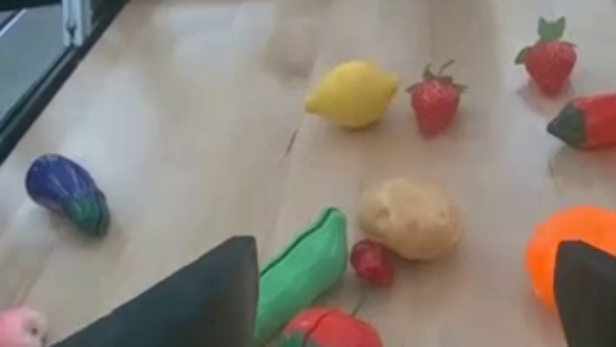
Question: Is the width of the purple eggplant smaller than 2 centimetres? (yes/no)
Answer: No.

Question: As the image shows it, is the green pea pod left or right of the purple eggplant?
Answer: right

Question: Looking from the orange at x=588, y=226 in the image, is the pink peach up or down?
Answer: down

